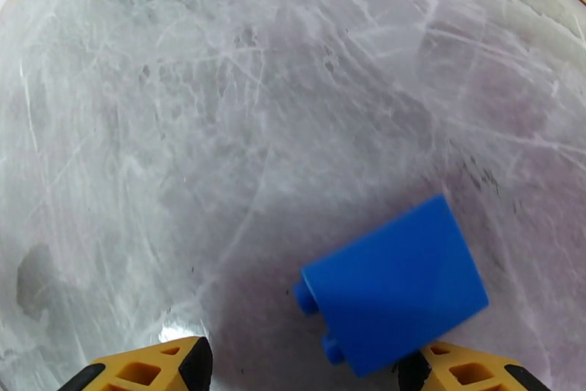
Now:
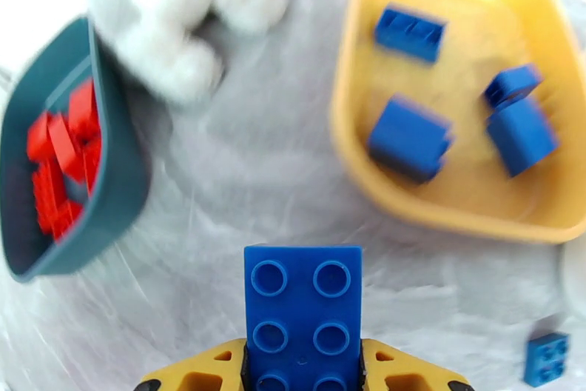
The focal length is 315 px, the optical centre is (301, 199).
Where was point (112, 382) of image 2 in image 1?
[85, 87]
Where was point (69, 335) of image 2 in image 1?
[60, 45]
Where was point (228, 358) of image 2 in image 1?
on the gripper
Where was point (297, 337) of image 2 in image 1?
moved
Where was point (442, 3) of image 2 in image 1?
out of view
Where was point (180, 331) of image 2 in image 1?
out of view
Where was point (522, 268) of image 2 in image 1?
out of view
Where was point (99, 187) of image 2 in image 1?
out of view
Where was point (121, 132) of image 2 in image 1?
out of view
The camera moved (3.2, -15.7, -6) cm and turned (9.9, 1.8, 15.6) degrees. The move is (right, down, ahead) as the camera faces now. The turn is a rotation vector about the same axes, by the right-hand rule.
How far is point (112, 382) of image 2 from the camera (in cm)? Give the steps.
Match in image 1: (85, 87)
Lens distortion: too large to triangulate
Depth by eye ≈ 18.7 cm
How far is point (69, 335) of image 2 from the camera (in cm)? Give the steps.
Match in image 1: (60, 45)
Lens distortion: too large to triangulate
Depth by eye ≈ 20.2 cm
